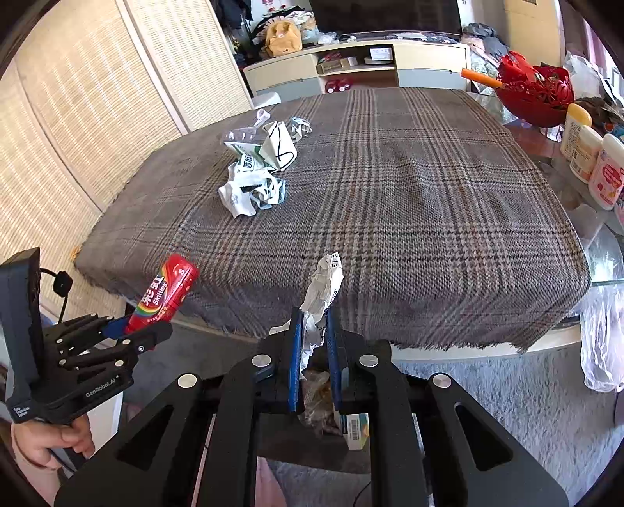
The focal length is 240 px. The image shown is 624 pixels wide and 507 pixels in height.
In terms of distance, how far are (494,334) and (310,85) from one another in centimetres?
165.1

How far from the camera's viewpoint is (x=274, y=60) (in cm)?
116.7

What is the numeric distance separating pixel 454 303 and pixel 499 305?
0.049 meters

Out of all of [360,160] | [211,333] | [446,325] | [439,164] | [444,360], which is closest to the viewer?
[446,325]

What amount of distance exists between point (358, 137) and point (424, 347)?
31.3 centimetres

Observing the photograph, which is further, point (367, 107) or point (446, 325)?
point (367, 107)

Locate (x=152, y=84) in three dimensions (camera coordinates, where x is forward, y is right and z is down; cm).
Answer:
(56.5, -58.7, -63.7)

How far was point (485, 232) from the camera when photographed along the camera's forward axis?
6.94 inches

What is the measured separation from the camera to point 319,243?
8.62 inches

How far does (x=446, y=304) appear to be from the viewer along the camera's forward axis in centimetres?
17.2

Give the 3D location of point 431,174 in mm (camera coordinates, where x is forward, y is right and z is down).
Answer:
(238, 137, -95)

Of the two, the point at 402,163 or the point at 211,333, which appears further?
the point at 211,333

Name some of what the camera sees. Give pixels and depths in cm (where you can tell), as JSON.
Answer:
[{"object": "small box", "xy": [356, 429], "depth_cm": 32.0}, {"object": "wicker screen", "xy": [78, 137]}, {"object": "plaid cloth", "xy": [410, 218], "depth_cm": 20.8}, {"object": "dark bin", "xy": [309, 437], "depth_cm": 34.1}, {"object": "plastic bag", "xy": [601, 334]}, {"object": "red bowl", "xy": [533, 93]}]

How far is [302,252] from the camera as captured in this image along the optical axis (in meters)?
0.218

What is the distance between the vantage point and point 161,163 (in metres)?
0.550

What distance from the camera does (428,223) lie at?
7.80 inches

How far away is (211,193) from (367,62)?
60.47 inches

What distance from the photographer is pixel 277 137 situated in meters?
0.280
